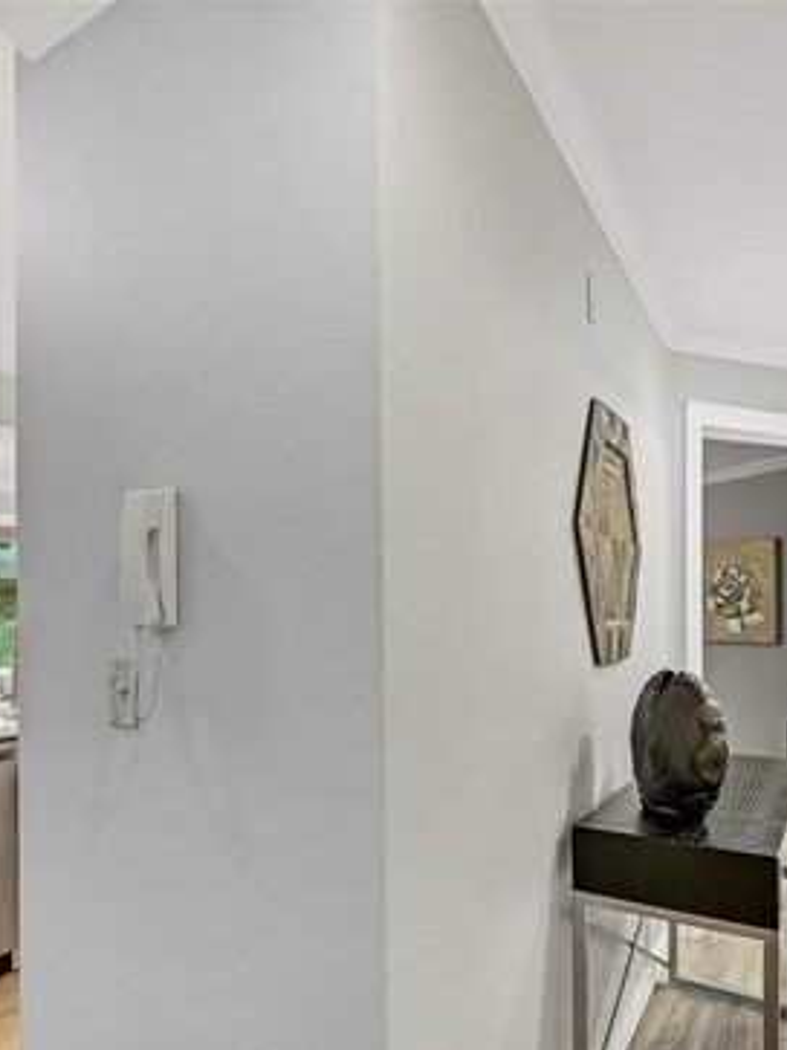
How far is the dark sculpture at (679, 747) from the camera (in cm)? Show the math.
Opposite edges: (679, 669), (679, 826)
True size ≈ 35.6 cm
Size in pixels = 826 − 669 = 157 px
Focal length ≈ 800 px
Distance = focal length × true size / size in pixels = 800 × 35.6 / 157 = 181.4 cm
